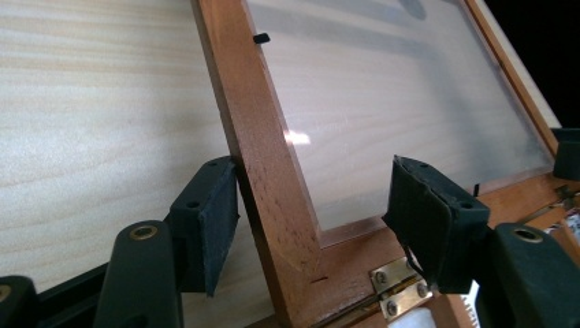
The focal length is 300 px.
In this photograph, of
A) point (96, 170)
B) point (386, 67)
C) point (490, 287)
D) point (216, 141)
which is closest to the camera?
point (490, 287)

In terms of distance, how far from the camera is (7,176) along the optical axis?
99 millimetres

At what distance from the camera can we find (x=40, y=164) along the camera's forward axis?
0.105m

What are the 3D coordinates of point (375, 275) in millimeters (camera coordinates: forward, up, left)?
(88, -33, -25)

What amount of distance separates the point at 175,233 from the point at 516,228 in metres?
0.077

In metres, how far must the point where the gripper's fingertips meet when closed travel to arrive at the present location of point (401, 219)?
0.035

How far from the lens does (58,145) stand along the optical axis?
110mm

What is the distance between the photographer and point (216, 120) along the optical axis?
147 mm

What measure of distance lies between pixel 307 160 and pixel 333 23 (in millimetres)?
131

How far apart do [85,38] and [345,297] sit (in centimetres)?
14.9

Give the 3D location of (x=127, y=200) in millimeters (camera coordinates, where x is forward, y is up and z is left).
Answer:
(114, -14, 63)

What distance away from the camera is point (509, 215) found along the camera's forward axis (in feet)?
0.527

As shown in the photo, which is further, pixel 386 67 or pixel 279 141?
pixel 386 67

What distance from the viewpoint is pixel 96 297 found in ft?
0.202

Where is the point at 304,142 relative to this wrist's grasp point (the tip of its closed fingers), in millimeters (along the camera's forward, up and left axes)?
(56, 20, 1)

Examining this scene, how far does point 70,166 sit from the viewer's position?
0.359 ft

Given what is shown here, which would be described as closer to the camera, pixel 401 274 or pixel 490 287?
pixel 490 287

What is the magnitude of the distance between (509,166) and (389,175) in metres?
0.176

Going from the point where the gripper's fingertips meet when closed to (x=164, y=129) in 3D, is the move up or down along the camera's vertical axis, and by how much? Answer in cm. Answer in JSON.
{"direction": "up", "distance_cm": 2.3}

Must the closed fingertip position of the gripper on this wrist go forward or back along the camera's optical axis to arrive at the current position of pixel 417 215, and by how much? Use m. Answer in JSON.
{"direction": "back", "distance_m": 0.032}

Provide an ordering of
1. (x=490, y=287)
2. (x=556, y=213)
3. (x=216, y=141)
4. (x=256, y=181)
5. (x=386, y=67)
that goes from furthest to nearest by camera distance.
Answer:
(x=386, y=67) → (x=556, y=213) → (x=216, y=141) → (x=256, y=181) → (x=490, y=287)

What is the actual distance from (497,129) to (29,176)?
1.223 ft

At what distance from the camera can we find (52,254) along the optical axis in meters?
0.097

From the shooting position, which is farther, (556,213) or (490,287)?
(556,213)

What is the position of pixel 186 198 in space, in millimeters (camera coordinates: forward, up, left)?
(71, -8, 25)

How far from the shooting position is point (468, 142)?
0.266 meters

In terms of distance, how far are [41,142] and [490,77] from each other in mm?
431
